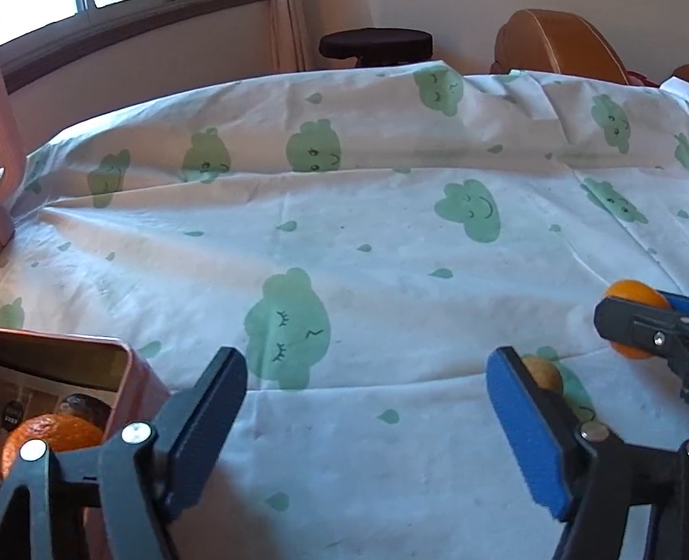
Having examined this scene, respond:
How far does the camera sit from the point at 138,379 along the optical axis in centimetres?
12.4

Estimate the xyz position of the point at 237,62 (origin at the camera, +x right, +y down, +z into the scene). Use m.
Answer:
(-0.560, -1.086, 1.720)

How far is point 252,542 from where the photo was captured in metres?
0.117

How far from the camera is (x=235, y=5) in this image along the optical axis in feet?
5.126

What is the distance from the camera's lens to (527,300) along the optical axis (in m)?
0.192

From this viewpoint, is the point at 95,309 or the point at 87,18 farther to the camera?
the point at 87,18

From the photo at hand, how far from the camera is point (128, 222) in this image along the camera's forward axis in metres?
0.264

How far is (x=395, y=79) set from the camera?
12.18 inches

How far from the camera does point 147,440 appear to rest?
2.80 inches

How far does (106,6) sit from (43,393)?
57.18 inches

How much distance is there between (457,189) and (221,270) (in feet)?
0.568

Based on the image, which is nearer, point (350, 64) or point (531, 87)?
point (531, 87)

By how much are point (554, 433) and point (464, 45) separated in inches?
96.92

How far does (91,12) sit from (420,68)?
4.295 ft

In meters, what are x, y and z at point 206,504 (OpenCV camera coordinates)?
(-0.054, 0.088, 0.128)

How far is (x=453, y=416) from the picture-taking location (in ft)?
0.494

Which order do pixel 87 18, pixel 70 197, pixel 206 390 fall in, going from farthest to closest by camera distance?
pixel 87 18
pixel 70 197
pixel 206 390
